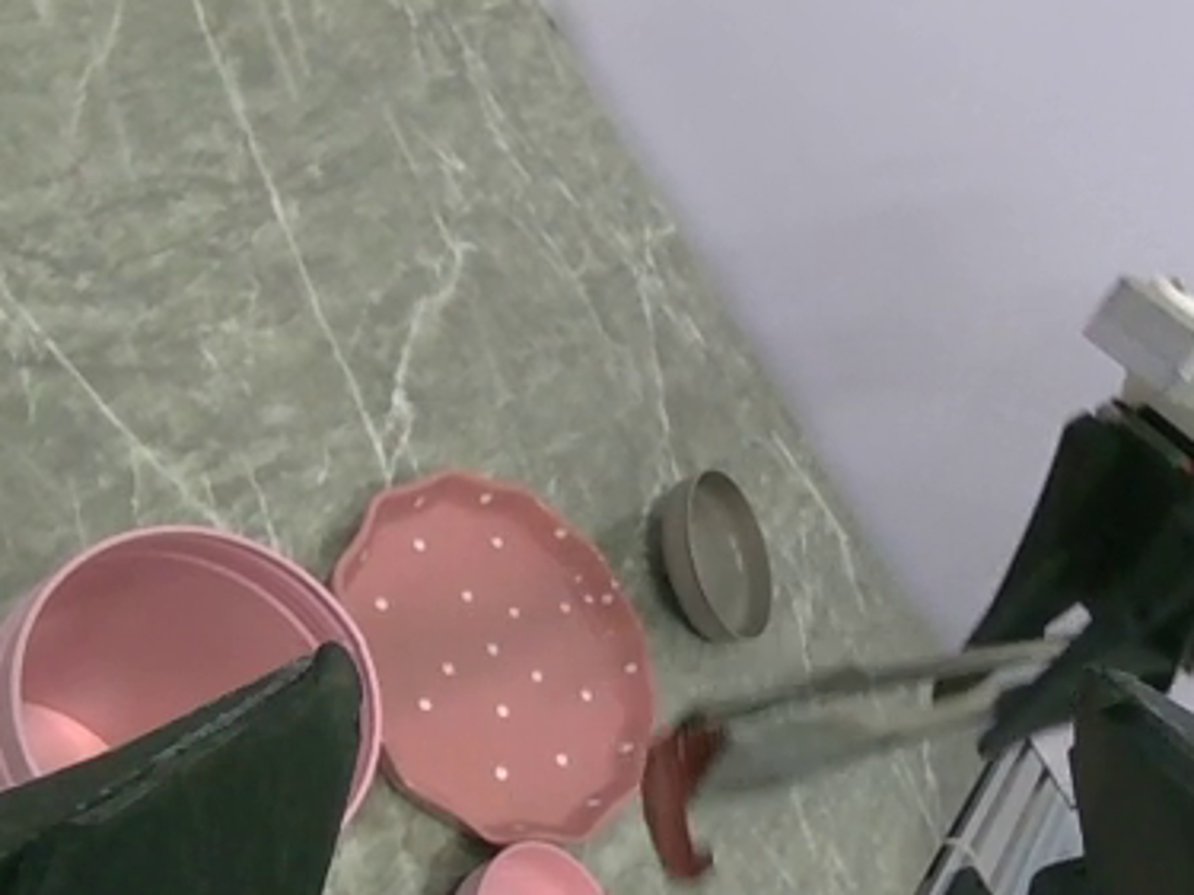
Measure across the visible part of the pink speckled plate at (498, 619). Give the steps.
True span ≈ 19.3 cm
Edges: (448, 476), (557, 842)
Span in the image = √((557 − 448)² + (842 − 476)²) = 382 px
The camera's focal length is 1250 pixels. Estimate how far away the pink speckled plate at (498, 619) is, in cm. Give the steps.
Depth = focal length × true span ÷ span in the image = 1250 × 19.3 ÷ 382 = 63.2 cm
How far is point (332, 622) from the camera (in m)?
0.388
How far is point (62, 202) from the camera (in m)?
0.553
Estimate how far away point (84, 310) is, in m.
0.538
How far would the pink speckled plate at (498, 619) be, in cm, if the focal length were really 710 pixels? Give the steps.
Depth = focal length × true span ÷ span in the image = 710 × 19.3 ÷ 382 = 35.9 cm
